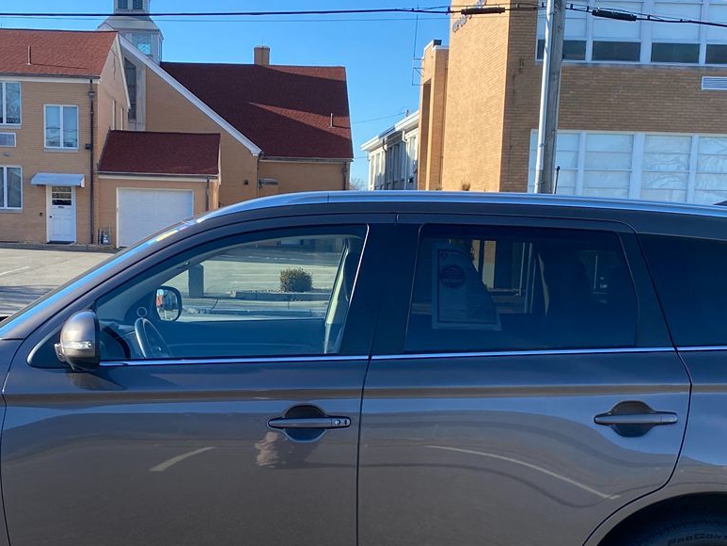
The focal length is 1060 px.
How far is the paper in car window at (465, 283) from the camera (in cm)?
388.9
